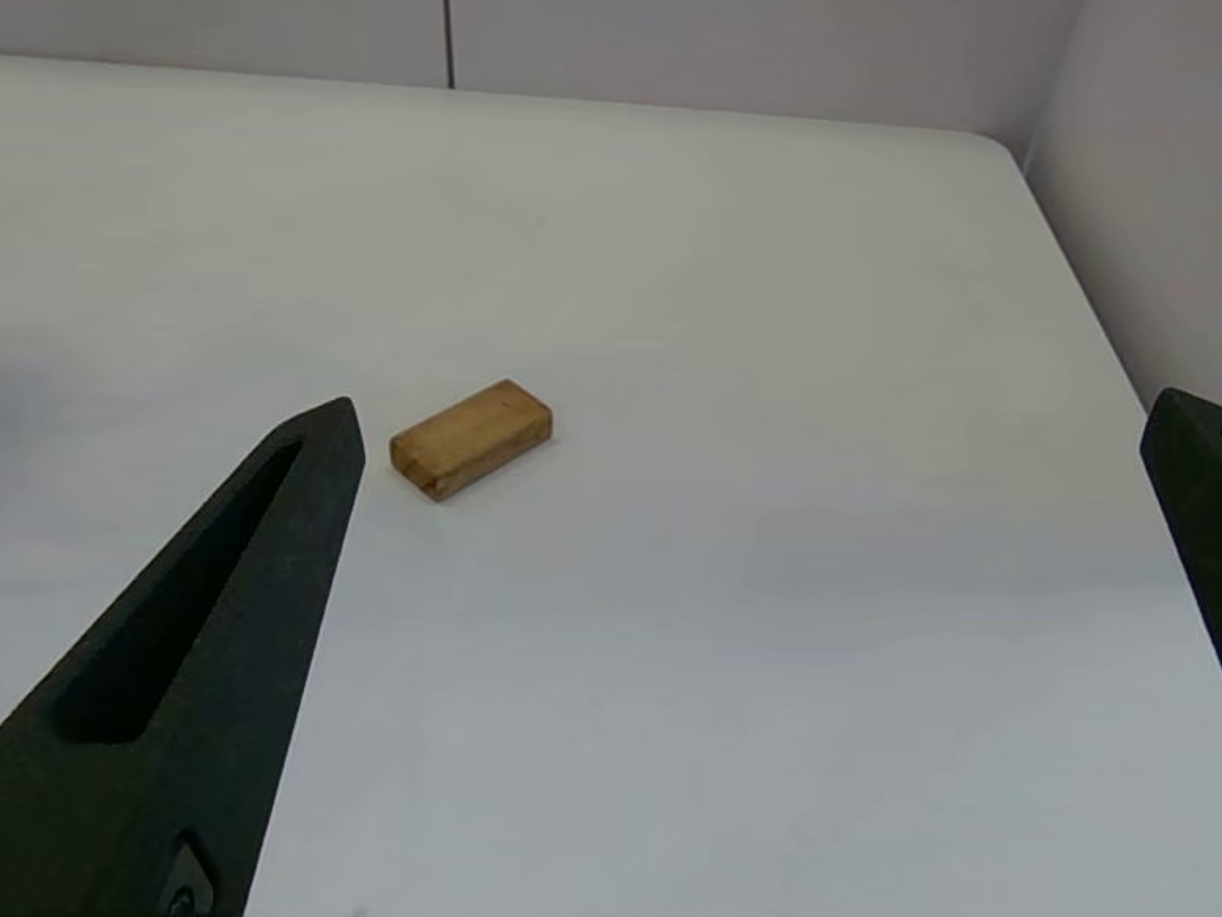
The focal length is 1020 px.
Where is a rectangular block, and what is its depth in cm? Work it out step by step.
Position in the image: (446, 452)
Opposite edges: (406, 475), (536, 399)
Span in the image = √((536 − 406)² + (475 − 399)²) = 151 px
Real span ≈ 6.2 cm
Depth = focal length × real span / span in the image = 1020 × 6.2 / 151 = 41.9 cm
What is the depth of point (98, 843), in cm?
6.6
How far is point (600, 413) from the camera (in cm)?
43.2
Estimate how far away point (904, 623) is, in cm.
35.5
